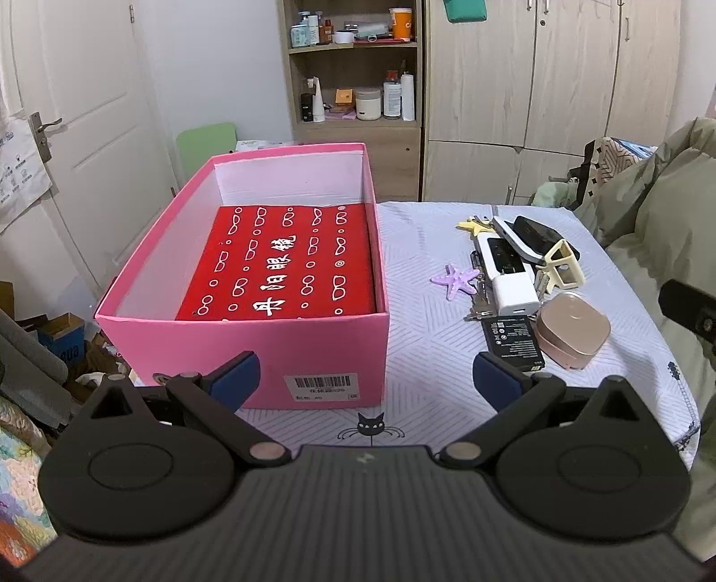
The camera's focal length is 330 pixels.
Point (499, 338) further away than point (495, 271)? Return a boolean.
false
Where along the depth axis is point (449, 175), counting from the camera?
1.23 metres
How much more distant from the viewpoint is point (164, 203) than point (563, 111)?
0.59 metres
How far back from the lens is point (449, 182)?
1.25 metres
